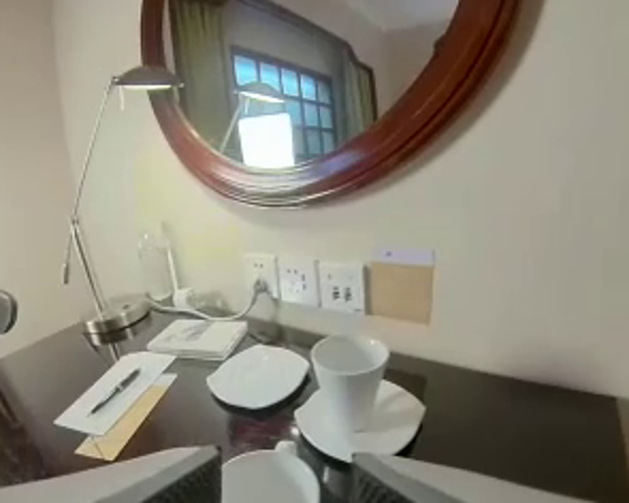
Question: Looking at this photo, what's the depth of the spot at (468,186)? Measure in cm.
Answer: Roughly 41 cm from the viewpoint.

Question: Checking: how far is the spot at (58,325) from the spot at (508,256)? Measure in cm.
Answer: 153 cm or so.

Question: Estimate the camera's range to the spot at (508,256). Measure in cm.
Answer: 40 cm.

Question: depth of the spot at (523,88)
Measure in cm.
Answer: The depth is 34 cm.

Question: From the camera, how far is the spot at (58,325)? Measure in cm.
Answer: Looks like 109 cm.

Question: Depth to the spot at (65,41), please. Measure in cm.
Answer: Somewhere near 96 cm.

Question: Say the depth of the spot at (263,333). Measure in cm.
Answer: 62 cm, roughly.

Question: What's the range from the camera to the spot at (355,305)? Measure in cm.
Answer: Estimated at 54 cm.

